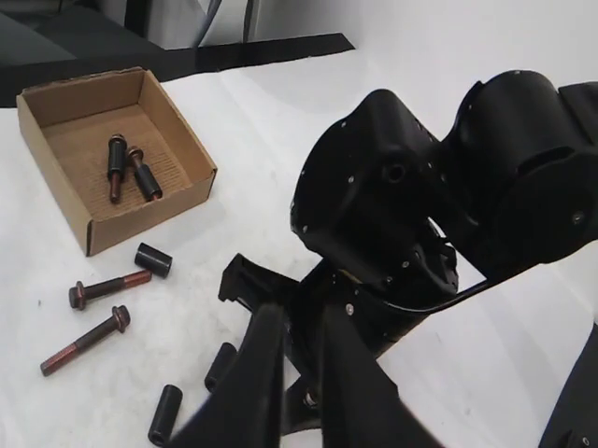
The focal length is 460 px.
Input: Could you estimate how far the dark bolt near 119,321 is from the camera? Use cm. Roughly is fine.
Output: The range from the camera to the dark bolt near 119,321 is 36cm.
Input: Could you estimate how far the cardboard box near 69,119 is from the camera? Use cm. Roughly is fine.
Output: The range from the camera to the cardboard box near 69,119 is 48cm.
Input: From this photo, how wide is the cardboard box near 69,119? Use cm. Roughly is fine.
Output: The true width of the cardboard box near 69,119 is 15cm.
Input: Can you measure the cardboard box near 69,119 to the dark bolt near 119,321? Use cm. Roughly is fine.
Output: distance from the cardboard box near 69,119 to the dark bolt near 119,321 is roughly 24cm
